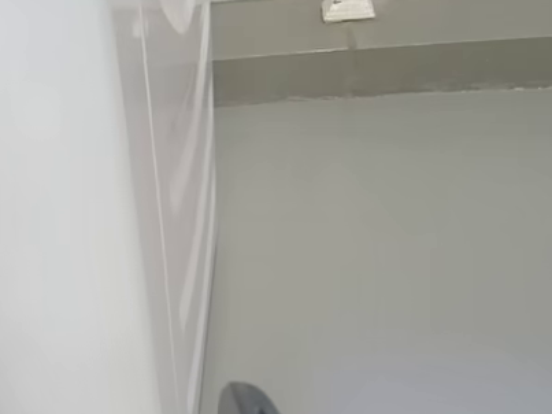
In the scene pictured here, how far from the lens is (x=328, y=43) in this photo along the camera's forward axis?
105.5 centimetres

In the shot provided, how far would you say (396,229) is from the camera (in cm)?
81.1

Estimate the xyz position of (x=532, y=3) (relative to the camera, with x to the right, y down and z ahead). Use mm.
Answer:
(347, -284, 1146)

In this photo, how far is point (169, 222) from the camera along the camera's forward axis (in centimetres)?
35.1

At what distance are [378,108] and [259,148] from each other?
0.183 metres

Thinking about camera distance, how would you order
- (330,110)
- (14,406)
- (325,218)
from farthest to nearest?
(330,110) > (325,218) > (14,406)

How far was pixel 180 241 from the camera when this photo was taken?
409 millimetres

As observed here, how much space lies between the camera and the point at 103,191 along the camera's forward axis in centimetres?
27.0

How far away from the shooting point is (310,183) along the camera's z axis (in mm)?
896

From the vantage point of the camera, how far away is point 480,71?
1.073 metres

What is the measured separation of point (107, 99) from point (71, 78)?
1.5 cm

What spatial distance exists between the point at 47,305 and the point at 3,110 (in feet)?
0.338

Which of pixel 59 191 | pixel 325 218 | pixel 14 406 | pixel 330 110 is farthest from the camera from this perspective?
pixel 330 110

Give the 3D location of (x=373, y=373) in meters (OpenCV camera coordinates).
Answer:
(0.083, 0.147, 0.636)

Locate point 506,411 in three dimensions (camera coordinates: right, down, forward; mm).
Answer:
(179, 166, 605)

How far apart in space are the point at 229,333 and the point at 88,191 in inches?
16.49

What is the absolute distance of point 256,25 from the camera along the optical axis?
1111 mm

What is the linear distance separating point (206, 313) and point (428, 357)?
195 millimetres

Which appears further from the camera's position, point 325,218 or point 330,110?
point 330,110

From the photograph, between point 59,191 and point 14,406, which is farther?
point 14,406

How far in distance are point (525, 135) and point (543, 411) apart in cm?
45.3

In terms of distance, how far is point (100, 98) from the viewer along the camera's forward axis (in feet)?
0.812
